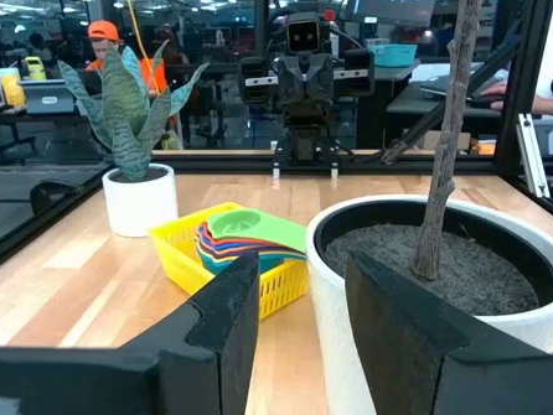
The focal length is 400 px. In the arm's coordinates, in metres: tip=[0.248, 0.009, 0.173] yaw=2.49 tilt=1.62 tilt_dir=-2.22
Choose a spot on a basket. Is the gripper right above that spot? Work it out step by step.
Basket: pixel (283, 283)
Where the gripper would land: below the picture
Offset right in the picture ≈ 0.005 m
Offset up in the picture ≈ 0.226 m
Picture right, in the arm's axes = (cos(yaw), sin(yaw)) = (cos(2.49), sin(2.49)) = (-0.795, 0.606)
Picture up, in the arm's axes = (-sin(yaw), cos(yaw)) = (-0.606, -0.795)
Move = offset right × picture right + offset up × picture up = 0.005 × (-0.795, 0.606) + 0.226 × (-0.606, -0.795) = (-0.141, -0.177) m
New position = tip + move = (0.248, 0.009) + (-0.141, -0.177) = (0.107, -0.168) m
Distance to move = √((-0.141)² + (-0.177)²) = 0.226 m
Lined up (within 0.02 m)? 0.226 ≥ 0.02, so no
